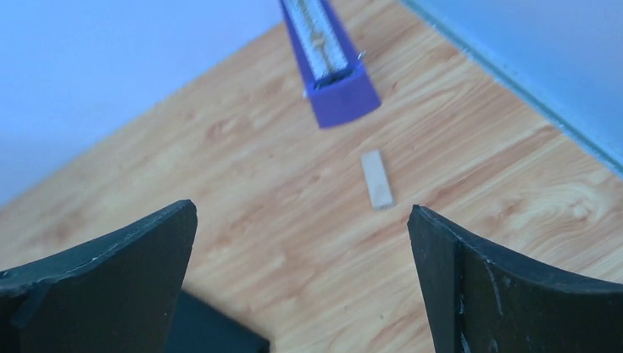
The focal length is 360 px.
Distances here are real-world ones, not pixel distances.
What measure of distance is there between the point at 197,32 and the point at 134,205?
0.307 meters

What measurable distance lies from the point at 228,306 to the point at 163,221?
351 millimetres

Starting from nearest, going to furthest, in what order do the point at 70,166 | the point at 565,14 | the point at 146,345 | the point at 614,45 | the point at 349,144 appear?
the point at 146,345 → the point at 614,45 → the point at 565,14 → the point at 349,144 → the point at 70,166

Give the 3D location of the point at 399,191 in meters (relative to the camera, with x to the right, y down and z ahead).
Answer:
(0.105, 0.017, 0.432)

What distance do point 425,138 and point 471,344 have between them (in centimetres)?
38.7

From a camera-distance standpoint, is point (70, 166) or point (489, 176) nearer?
point (489, 176)

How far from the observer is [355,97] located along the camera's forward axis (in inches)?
18.65

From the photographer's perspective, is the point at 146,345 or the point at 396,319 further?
the point at 396,319

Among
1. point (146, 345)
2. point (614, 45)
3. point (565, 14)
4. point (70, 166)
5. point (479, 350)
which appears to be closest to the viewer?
point (479, 350)

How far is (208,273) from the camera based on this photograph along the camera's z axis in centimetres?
47.1

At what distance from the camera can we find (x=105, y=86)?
618mm

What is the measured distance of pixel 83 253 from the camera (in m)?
0.095

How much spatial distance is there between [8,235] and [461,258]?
0.807 metres

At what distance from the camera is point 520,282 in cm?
6.8

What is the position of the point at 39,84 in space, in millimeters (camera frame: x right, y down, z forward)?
(-431, -146, 571)

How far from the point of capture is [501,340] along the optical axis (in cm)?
7.6

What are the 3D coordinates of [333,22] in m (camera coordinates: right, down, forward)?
(0.025, -0.174, 0.406)

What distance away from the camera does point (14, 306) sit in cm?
6.2

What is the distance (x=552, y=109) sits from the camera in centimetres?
42.4

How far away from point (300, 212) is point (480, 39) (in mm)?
349

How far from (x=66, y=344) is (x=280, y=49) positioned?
611 mm

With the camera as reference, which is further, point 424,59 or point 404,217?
point 424,59

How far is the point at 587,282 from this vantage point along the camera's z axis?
0.066 meters
